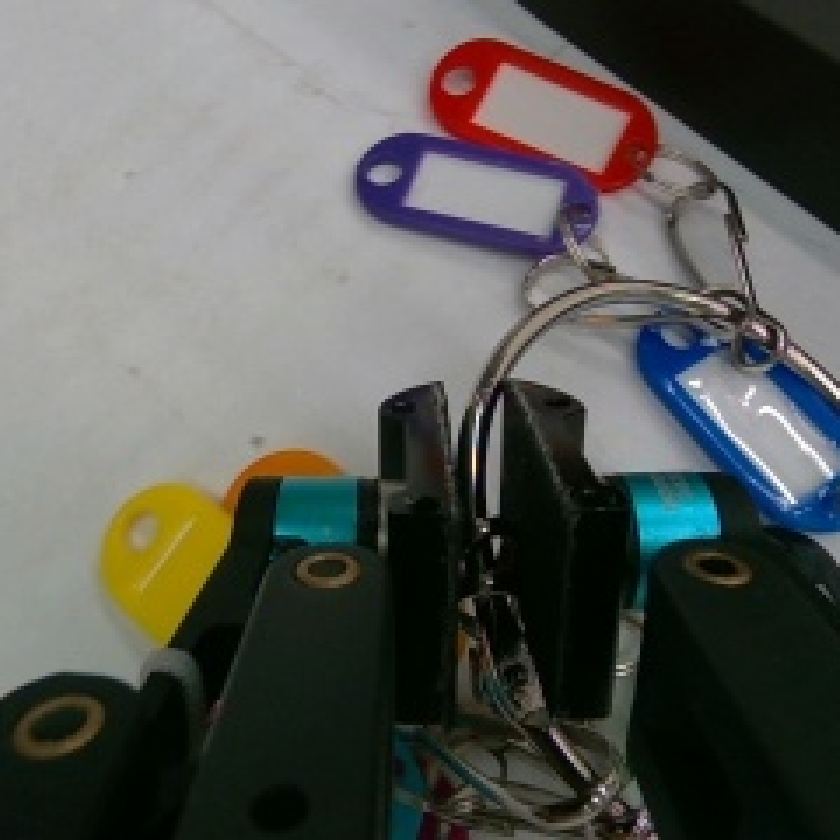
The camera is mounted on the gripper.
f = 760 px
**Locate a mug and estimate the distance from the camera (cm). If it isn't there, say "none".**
none

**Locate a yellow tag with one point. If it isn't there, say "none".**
<162, 554>

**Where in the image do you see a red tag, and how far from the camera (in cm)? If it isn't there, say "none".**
<547, 110>, 15 cm

